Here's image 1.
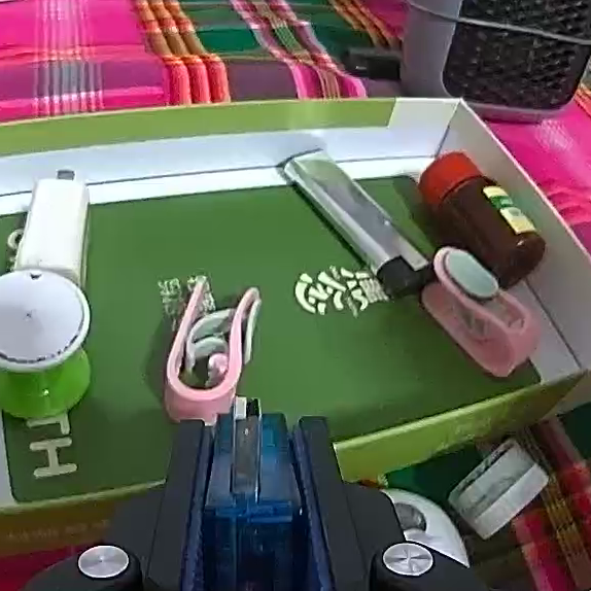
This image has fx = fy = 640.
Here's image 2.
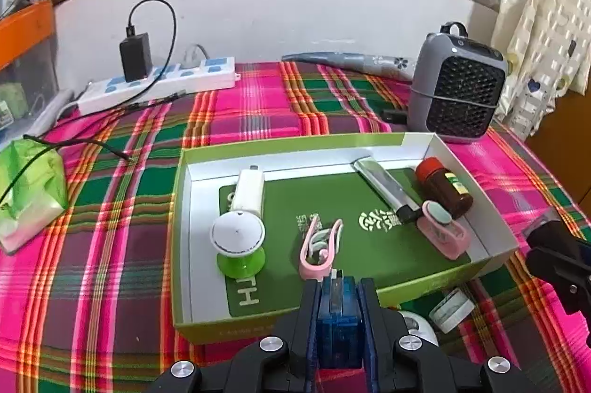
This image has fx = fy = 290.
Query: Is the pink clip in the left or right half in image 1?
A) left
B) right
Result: B
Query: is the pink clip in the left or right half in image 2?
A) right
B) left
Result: A
